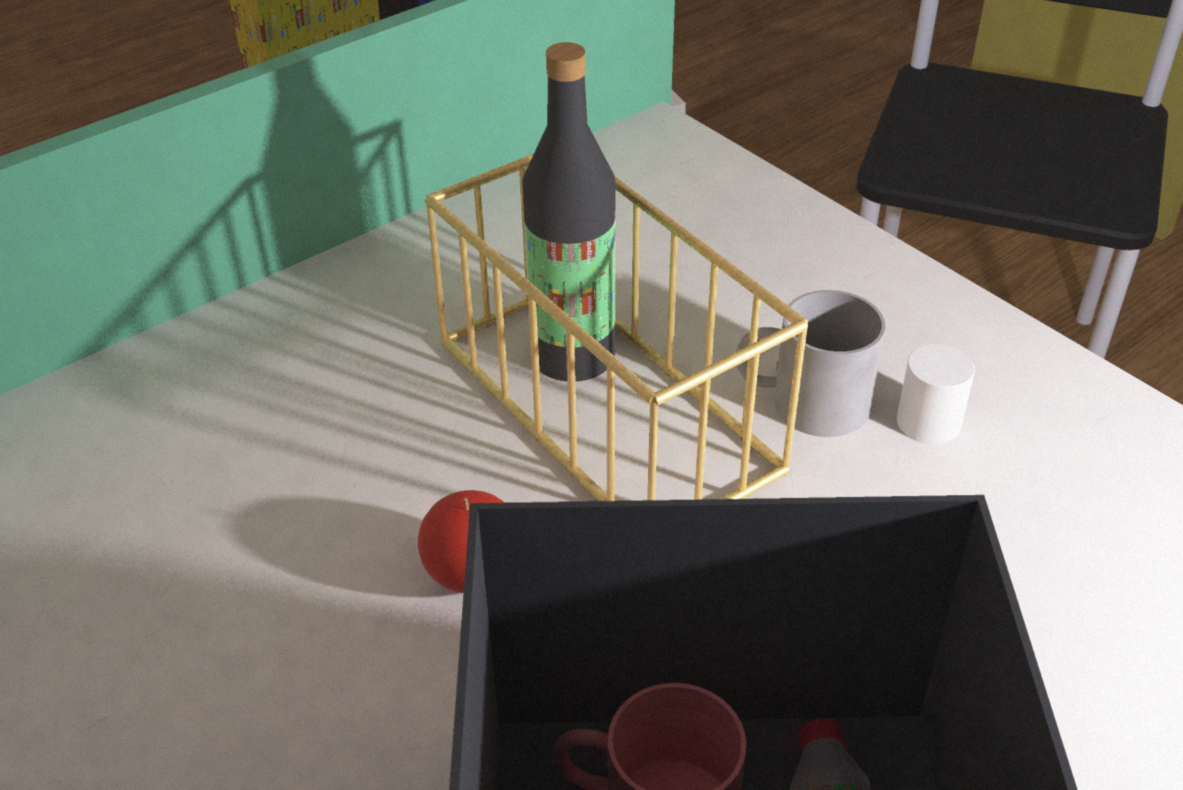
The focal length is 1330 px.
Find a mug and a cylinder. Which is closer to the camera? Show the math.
Mug: pixel (664, 743), depth ≈ 87.8 cm
Cylinder: pixel (934, 393), depth ≈ 108.5 cm
Compare the depths: 87.8 < 108.5
Closer to the camera: mug
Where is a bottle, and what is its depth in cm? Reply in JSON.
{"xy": [570, 222], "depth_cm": 106.9}
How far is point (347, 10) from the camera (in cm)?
166.6
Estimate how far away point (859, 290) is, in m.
1.277
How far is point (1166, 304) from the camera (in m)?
2.533
